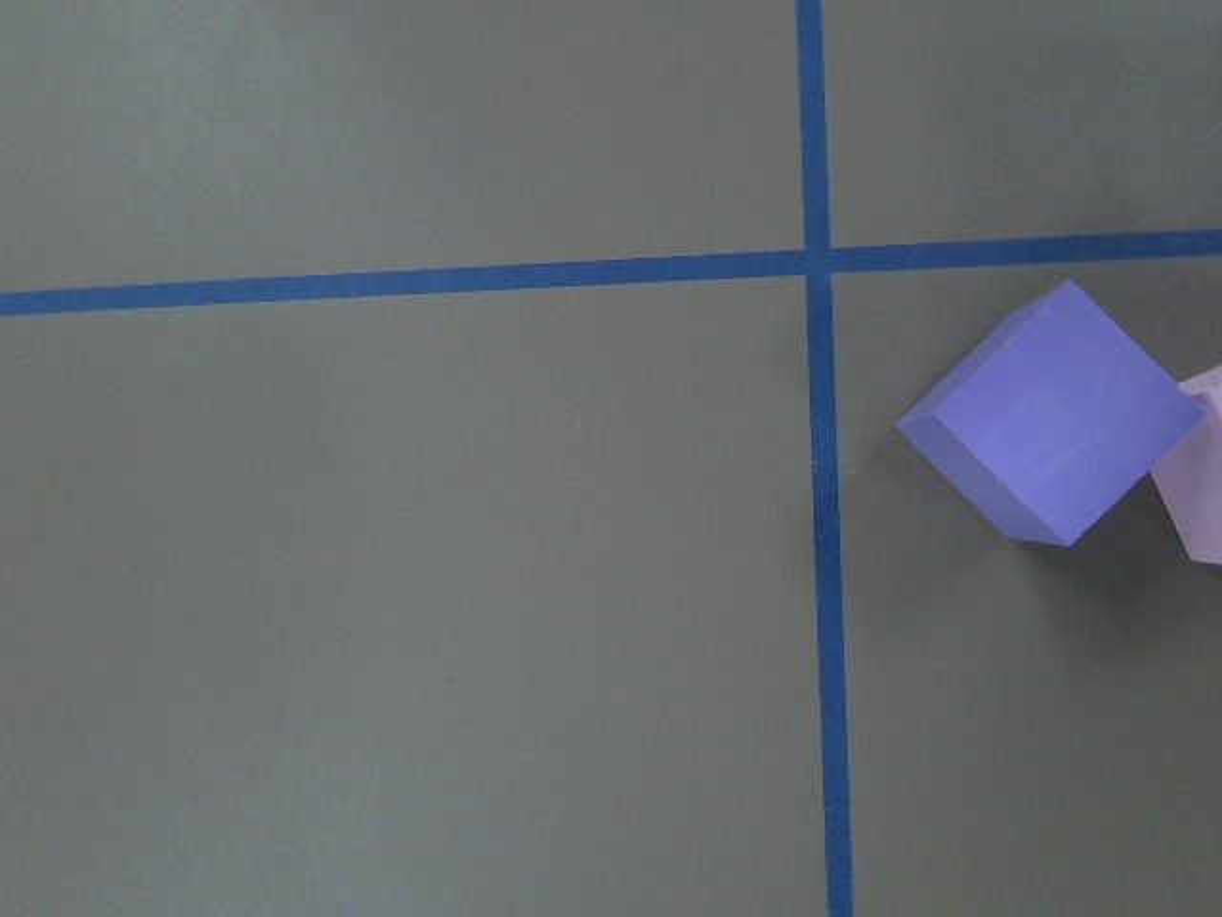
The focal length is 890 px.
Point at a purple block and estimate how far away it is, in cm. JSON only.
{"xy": [1058, 411], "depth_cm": 28.3}
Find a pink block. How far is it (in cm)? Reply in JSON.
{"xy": [1190, 472], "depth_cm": 30.8}
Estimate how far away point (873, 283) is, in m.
0.35
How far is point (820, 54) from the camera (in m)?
0.35
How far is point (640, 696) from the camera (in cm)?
35.5
